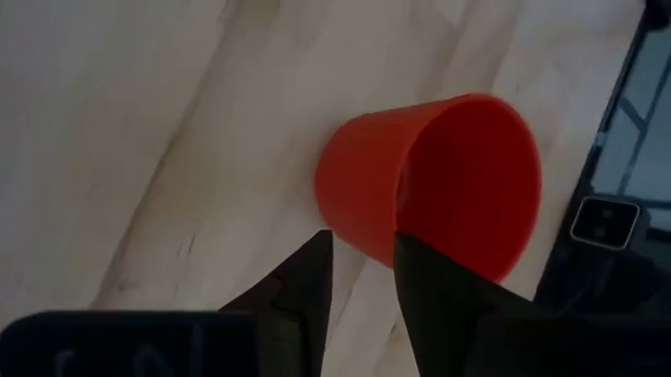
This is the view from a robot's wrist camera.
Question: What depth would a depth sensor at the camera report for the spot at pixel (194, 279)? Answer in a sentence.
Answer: That's 18.5 cm.

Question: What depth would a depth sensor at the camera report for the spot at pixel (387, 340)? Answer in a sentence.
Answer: That's 25.0 cm.

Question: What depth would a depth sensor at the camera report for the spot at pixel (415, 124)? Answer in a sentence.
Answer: That's 13.6 cm.

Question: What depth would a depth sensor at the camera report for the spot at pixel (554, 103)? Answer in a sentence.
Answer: That's 29.7 cm.

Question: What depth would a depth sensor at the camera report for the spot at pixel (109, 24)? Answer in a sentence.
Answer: That's 15.5 cm.

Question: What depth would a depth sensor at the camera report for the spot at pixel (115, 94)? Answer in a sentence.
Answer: That's 15.9 cm.

